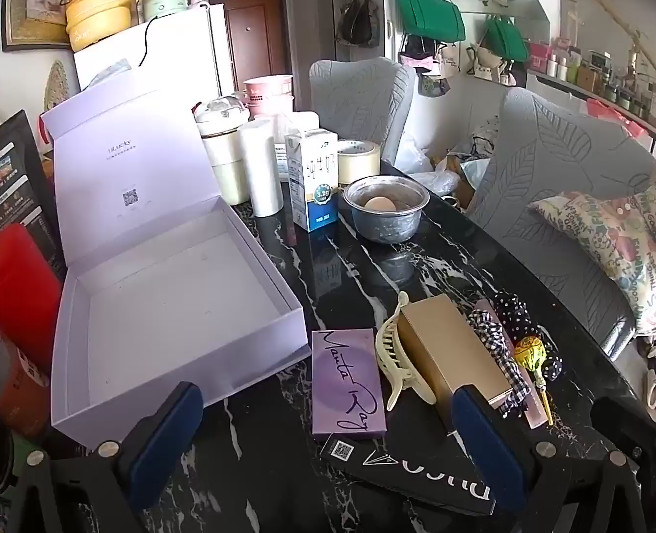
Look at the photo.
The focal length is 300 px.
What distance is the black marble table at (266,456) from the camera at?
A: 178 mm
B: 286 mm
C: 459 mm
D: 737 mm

A

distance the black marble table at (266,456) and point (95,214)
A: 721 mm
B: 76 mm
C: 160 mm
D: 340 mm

D

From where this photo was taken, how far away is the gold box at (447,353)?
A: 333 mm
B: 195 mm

B

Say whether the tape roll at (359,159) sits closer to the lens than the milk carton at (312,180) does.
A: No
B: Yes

A

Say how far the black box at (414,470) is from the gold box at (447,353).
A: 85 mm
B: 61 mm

A

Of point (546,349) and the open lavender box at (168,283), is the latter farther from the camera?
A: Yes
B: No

A

